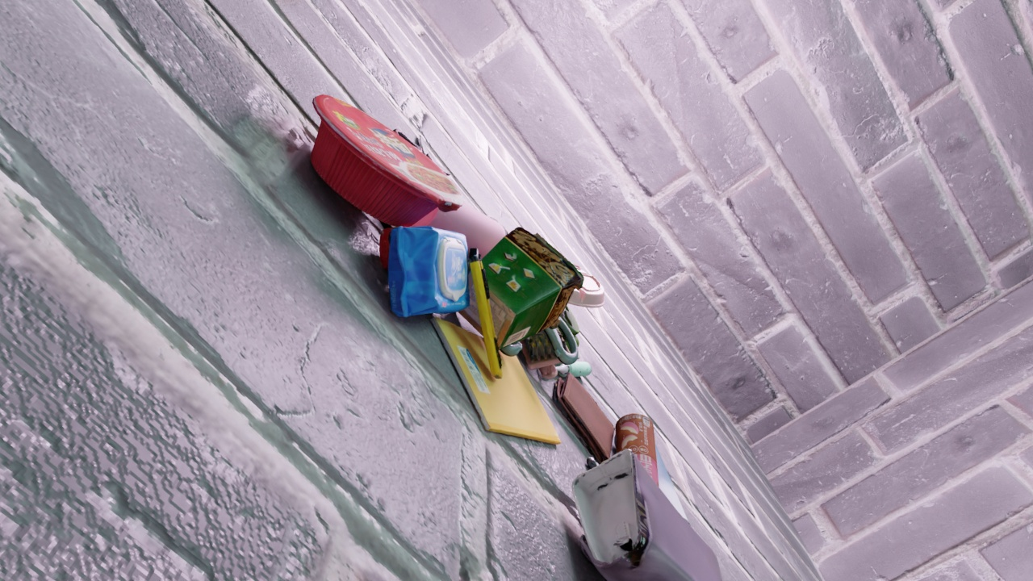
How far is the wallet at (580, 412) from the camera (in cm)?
108.0
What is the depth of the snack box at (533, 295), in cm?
91.1
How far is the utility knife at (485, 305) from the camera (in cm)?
83.9
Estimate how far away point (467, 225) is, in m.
0.993
